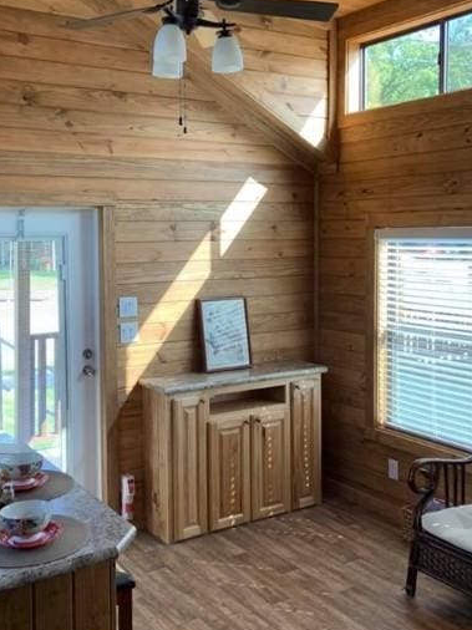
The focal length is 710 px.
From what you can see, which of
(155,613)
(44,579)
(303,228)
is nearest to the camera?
(44,579)

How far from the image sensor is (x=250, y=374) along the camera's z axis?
455 centimetres

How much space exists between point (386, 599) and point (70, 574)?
211 cm

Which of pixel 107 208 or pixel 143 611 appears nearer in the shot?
pixel 143 611

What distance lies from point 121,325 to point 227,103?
1578 millimetres

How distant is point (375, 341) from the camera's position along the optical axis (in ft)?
15.4

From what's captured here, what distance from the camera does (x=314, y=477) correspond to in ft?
15.8

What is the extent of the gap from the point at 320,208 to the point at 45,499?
322cm

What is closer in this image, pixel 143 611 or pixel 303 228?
pixel 143 611

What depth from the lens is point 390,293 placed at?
15.1 ft

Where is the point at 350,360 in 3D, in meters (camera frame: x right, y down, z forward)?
(0.77, 0.31, 4.90)

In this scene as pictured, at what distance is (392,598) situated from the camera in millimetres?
3674

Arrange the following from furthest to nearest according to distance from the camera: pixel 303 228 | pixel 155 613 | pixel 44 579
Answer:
pixel 303 228 → pixel 155 613 → pixel 44 579

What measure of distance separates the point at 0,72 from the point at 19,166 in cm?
50

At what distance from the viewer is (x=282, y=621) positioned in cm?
343

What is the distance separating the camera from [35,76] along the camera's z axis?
12.6 feet

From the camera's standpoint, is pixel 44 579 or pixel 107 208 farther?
pixel 107 208

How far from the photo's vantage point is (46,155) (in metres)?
3.92

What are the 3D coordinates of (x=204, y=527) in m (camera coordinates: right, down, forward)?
(-0.19, 1.28, 4.34)

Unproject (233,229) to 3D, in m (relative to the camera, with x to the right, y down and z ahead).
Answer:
(-0.02, -0.57, 4.70)

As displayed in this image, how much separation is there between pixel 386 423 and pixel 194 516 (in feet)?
4.52

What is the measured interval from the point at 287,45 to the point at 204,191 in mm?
1067

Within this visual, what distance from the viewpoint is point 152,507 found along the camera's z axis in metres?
4.35
